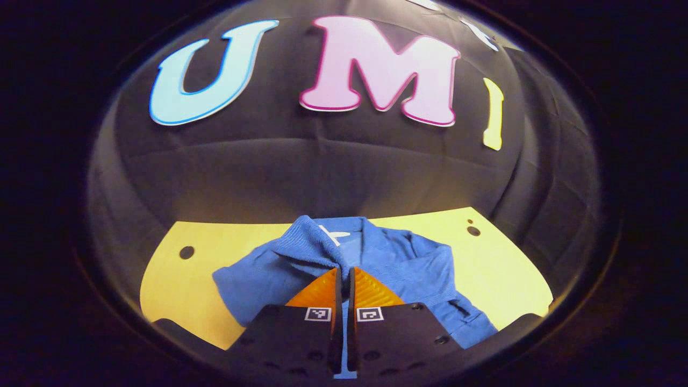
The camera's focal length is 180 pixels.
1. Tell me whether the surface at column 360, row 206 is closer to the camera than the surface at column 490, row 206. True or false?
true
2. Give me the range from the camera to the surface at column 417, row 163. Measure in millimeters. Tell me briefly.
Close to 392 mm.
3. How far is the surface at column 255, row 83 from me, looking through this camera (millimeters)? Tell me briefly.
It's 221 mm away.
